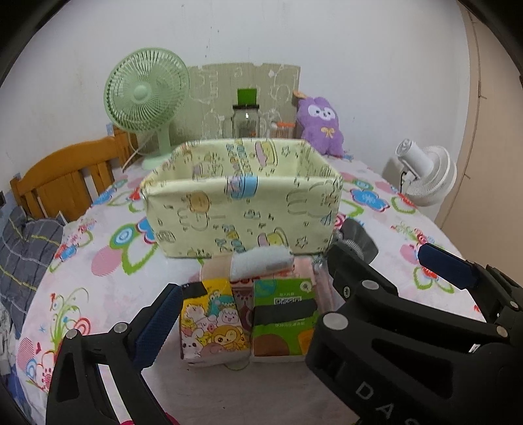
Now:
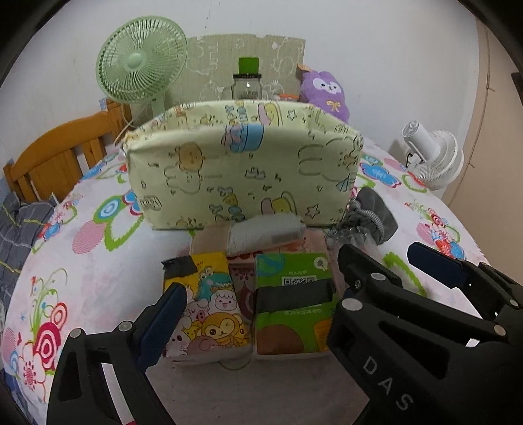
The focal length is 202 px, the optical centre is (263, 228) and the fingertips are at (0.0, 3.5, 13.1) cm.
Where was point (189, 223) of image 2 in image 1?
[198, 253]
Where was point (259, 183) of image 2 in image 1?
[256, 221]
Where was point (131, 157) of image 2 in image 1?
[150, 200]
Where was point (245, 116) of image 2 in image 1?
[244, 154]
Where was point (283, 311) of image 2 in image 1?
[274, 324]
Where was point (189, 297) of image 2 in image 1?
[201, 313]
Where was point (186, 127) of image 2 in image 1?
[193, 169]
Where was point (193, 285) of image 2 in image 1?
[204, 304]
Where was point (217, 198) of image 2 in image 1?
[222, 233]
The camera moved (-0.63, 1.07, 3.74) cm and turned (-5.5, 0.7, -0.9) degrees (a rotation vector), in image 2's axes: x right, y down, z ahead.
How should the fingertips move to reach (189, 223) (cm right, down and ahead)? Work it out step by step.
In image 1: (198, 253)
Lens distortion: too large to triangulate
Estimated depth: about 18.0 cm
Right of the camera: about -6.9 cm
Down from the camera: about -0.5 cm
Offset = (right, down, depth) - fingertips = (-6.9, -0.5, 18.0) - (0.0, 3.5, 13.1) = (-6.9, -4.0, 4.9) cm
Would the fingertips close on that exact spot? no
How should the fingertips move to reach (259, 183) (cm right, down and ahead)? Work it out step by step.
In image 1: (256, 221)
Lens distortion: too large to triangulate
Estimated depth: about 15.8 cm
Right of the camera = (x - centre x) * depth / focal length = (259 - 263) * 15.8 / 202 = -0.3 cm
Down from the camera = (y - centre y) * depth / focal length = (183 - 228) * 15.8 / 202 = -3.5 cm
Offset = (right, down, depth) - fingertips = (-0.3, -3.5, 15.8) - (0.0, 3.5, 13.1) = (-0.3, -7.0, 2.7) cm
Would the fingertips close on that exact spot? no
